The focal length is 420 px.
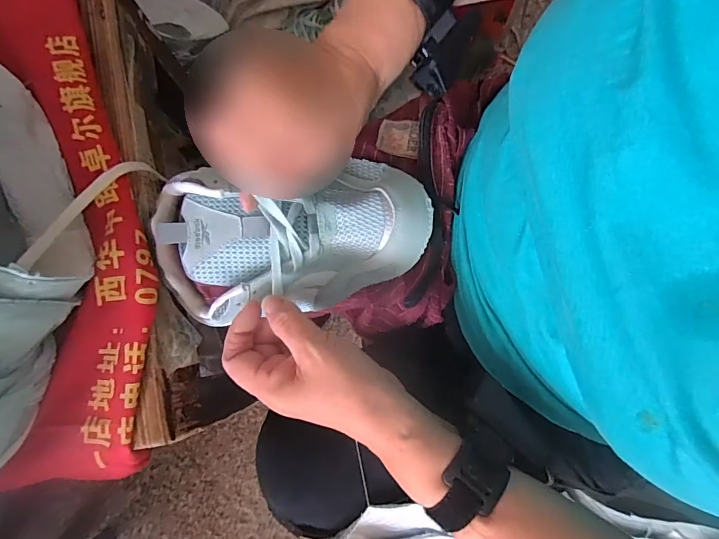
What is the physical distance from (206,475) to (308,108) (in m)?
0.69

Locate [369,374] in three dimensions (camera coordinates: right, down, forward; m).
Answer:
(0.007, 0.069, 0.276)

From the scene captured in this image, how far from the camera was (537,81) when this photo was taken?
0.669ft

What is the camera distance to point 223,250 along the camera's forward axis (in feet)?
1.05

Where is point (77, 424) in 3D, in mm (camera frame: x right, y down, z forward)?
(-204, 112, 307)

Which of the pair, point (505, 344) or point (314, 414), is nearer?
point (314, 414)

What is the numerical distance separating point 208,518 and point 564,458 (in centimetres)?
62.7

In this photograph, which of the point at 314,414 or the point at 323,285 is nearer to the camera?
the point at 314,414

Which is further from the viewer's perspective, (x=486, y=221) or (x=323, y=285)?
(x=323, y=285)

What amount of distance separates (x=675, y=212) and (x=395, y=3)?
8.55 inches

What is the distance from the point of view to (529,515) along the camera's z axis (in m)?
0.27

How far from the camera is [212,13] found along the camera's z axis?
0.74 meters

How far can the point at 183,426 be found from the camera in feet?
1.12

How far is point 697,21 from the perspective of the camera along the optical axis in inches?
5.95

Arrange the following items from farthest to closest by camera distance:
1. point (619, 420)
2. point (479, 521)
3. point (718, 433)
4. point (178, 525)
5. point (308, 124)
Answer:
point (178, 525) > point (308, 124) > point (479, 521) > point (619, 420) > point (718, 433)

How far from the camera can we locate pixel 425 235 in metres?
0.32

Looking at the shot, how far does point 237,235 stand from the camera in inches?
12.49

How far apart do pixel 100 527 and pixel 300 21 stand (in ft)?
3.17

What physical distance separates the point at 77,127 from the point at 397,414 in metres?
0.32

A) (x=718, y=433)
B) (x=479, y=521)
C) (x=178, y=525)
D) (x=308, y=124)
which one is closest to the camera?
(x=718, y=433)

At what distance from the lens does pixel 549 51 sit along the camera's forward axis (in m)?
0.20

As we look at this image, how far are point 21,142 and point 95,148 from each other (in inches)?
2.28

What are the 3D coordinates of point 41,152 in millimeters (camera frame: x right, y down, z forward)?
(-251, -93, 335)
